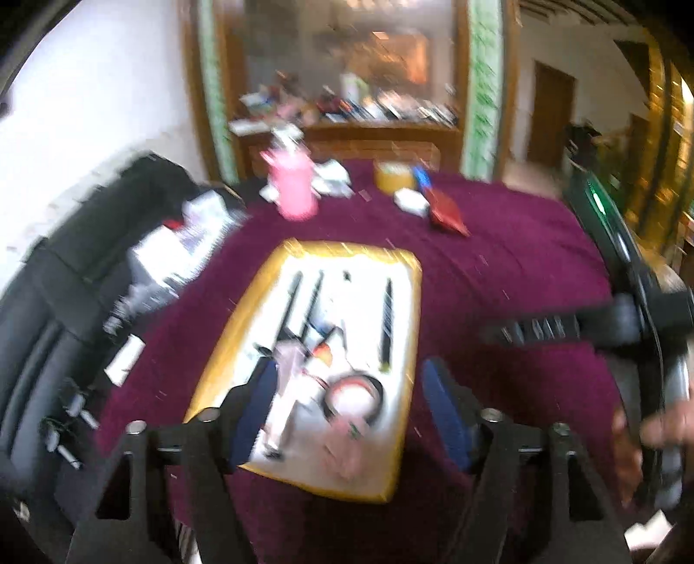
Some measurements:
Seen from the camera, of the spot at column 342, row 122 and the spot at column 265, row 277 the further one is the spot at column 342, row 122.
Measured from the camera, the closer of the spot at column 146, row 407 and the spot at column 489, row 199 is the spot at column 146, row 407.
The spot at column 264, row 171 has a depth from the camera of 132.1 cm.
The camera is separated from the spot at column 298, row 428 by 22.4 cm.
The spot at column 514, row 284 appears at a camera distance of 36.6 cm.
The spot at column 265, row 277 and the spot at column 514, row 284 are 37.3 cm apart.
